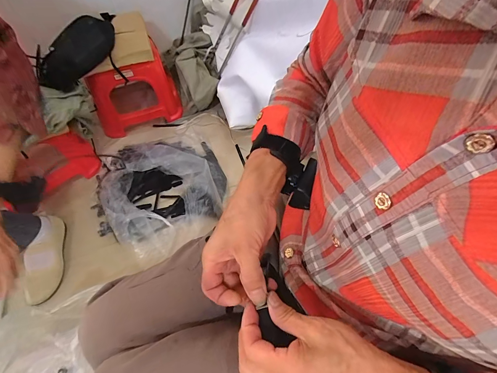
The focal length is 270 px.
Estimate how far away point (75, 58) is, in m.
0.79
